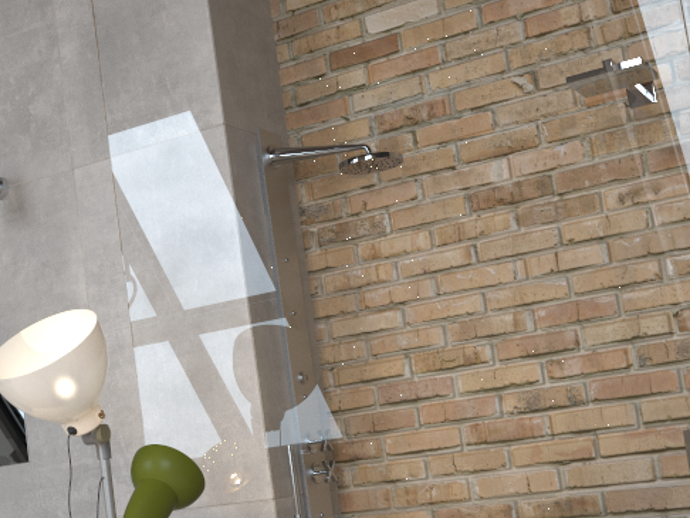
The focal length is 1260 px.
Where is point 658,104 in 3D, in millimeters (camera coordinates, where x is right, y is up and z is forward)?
(623, 308, 2629)

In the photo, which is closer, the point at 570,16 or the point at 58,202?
the point at 570,16

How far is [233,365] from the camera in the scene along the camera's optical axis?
299 centimetres

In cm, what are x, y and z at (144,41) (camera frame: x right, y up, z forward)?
(-51, 55, 318)

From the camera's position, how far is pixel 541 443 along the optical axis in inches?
105

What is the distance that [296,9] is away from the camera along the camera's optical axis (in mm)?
3003

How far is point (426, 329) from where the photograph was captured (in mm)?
2793

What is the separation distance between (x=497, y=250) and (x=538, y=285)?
0.39 feet

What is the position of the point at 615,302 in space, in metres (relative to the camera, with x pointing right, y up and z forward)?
(0.54, -0.09, 2.63)

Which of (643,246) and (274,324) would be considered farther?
(274,324)

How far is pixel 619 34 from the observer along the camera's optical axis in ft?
8.77

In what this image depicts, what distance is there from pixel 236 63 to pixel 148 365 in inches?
30.4

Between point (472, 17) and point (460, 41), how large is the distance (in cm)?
6

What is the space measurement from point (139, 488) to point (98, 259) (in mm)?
1324

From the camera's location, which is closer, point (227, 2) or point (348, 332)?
point (348, 332)

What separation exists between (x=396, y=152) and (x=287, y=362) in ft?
1.78

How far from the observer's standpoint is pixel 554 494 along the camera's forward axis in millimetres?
2644

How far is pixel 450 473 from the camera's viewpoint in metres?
2.74

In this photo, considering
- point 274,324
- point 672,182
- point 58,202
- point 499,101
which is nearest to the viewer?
point 672,182

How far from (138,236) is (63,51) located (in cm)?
120

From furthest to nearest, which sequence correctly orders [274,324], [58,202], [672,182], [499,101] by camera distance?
1. [58,202]
2. [274,324]
3. [499,101]
4. [672,182]

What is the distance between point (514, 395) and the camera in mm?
2697

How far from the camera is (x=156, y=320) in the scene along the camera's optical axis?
3.10m
